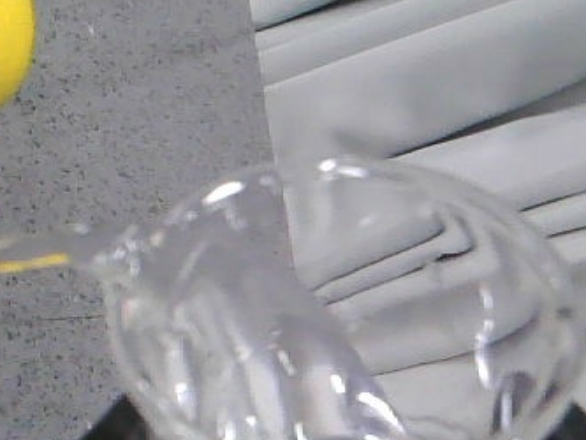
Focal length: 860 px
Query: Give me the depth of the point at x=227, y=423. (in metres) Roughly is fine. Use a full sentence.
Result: The estimated depth of the point at x=227, y=423 from the camera is 0.11 metres.
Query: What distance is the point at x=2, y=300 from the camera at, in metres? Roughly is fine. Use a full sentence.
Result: Measured from the camera, the point at x=2, y=300 is 0.38 metres away.
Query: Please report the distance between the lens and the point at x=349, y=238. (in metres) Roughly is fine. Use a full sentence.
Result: The camera sees the point at x=349, y=238 at a depth of 0.14 metres.
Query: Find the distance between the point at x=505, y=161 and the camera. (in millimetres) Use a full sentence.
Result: The point at x=505, y=161 is at a depth of 560 millimetres.
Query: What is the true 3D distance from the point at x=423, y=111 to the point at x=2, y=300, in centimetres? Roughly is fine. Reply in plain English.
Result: Straight-line distance, the point at x=423, y=111 to the point at x=2, y=300: 33 centimetres.
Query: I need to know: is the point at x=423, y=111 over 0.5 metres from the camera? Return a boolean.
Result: true
